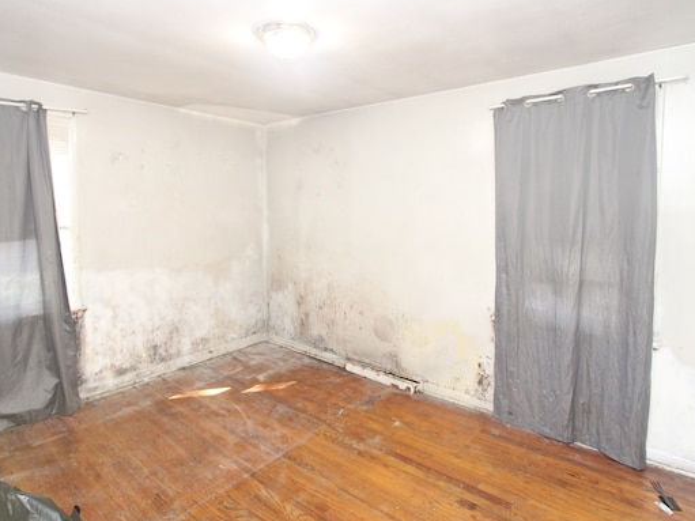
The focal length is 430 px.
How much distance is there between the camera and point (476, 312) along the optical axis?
3336mm

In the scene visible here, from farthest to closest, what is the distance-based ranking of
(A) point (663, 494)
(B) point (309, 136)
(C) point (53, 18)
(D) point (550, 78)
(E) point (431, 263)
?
(B) point (309, 136) > (E) point (431, 263) > (D) point (550, 78) > (A) point (663, 494) > (C) point (53, 18)

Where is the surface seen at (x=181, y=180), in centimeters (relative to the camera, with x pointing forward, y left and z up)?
(399, 157, 76)

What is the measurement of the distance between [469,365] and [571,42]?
2.29 metres

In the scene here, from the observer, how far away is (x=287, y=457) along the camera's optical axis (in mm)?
2719

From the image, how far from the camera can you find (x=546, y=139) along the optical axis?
2.86m

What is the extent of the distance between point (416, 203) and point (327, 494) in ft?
7.45

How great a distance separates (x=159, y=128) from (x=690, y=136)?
3893 millimetres

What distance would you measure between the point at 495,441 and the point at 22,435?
3.25m

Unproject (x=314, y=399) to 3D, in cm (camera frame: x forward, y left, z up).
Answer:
(353, 27, -115)

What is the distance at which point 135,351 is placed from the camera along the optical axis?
3744 millimetres

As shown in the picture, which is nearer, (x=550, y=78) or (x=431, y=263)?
(x=550, y=78)

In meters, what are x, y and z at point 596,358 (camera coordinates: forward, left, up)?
(2.76, -1.58, -0.62)

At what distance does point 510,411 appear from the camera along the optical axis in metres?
3.14

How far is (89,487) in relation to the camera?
2.40m

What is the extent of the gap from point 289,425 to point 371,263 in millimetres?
1592

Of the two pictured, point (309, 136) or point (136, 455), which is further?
point (309, 136)

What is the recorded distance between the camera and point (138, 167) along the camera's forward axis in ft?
12.0

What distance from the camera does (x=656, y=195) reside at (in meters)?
2.52

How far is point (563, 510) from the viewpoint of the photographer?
2.30 m

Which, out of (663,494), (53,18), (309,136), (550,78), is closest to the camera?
(53,18)

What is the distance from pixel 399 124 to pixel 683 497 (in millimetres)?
3098
